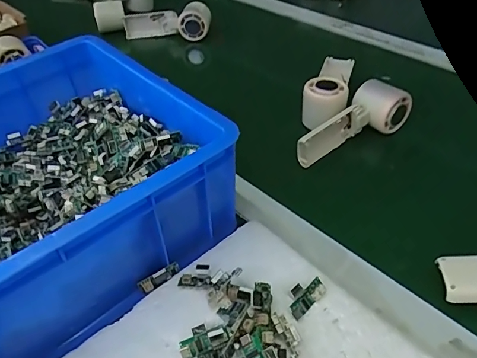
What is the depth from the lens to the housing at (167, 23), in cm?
79.9
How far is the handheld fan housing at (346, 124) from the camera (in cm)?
50.9
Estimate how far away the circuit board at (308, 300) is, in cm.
35.1
